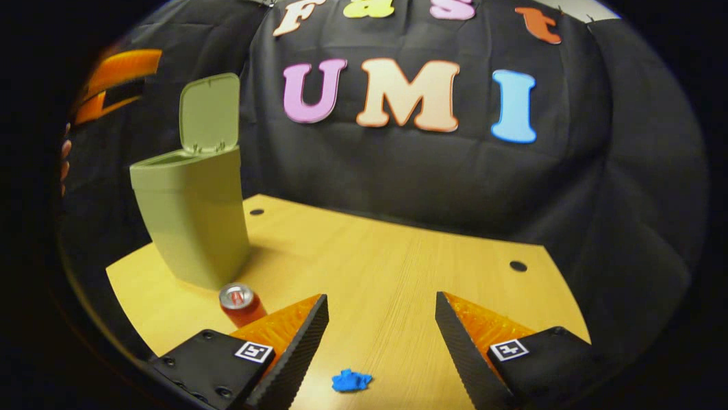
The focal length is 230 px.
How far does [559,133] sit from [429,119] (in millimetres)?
484

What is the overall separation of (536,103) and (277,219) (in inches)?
39.20

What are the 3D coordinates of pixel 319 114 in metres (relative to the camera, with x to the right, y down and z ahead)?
(-0.190, -0.433, 0.877)

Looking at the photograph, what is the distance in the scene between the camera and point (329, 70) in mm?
796

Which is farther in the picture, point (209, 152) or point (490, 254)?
point (490, 254)

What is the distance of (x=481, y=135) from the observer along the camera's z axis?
664mm

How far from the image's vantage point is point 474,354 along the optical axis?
6.8 centimetres

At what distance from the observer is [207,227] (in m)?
0.321

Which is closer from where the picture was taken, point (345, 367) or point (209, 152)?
point (345, 367)

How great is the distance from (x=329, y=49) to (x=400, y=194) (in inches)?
31.08

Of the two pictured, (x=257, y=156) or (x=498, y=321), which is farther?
(x=257, y=156)

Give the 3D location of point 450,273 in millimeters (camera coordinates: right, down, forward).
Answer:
(203, 179, 480)

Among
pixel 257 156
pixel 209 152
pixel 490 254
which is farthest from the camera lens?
pixel 257 156

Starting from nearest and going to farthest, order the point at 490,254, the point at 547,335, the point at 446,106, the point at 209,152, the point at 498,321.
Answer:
the point at 547,335 < the point at 498,321 < the point at 209,152 < the point at 490,254 < the point at 446,106

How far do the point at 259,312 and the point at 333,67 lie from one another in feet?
3.209

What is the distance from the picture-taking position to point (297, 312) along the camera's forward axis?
11.9 centimetres

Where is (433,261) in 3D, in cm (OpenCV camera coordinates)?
(17.5, 15.9, 53.1)

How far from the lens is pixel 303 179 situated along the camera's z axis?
1.005 metres

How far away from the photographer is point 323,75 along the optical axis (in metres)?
0.813

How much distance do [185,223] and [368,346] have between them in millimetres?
364

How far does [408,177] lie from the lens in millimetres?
820

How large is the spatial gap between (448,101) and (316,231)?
65.8cm

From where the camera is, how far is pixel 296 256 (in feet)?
1.693
